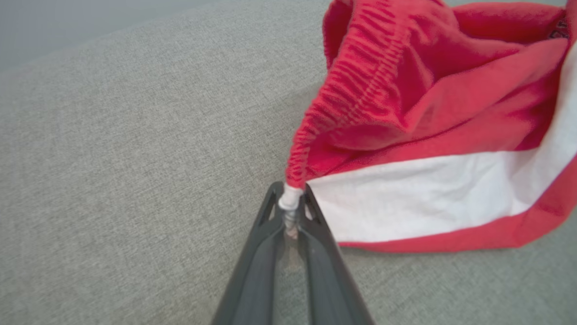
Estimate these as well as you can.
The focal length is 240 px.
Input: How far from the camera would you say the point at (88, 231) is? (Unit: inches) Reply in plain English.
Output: The point at (88, 231) sits about 4.7 in away.
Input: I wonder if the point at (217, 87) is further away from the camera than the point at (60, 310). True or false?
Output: True
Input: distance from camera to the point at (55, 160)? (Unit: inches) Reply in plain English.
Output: That's 5.5 in.
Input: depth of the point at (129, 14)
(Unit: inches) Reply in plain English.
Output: 17.7 in.
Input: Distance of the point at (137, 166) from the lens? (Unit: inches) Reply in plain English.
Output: It's roughly 5.5 in from the lens.
